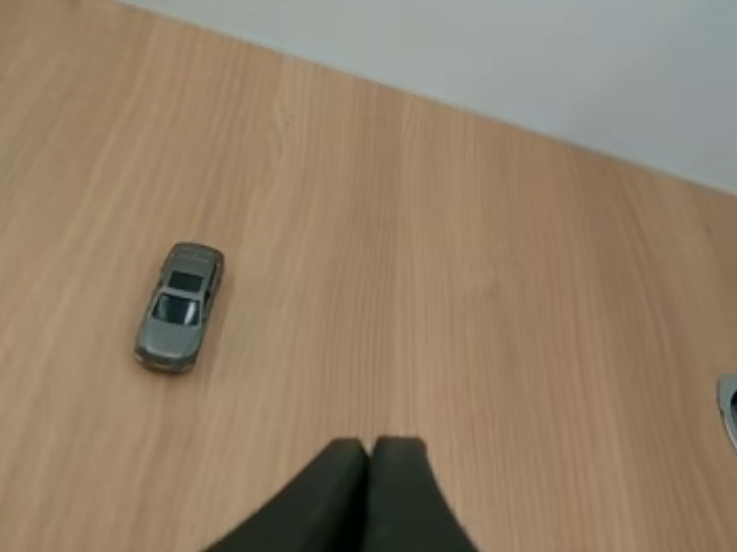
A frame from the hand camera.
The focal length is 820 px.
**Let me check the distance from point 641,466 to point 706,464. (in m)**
0.045 m

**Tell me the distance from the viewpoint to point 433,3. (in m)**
0.520 m

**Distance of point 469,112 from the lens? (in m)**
0.582 m

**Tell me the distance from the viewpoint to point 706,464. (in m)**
0.430 m

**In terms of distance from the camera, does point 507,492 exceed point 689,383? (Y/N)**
N

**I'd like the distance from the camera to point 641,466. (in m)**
0.415 m

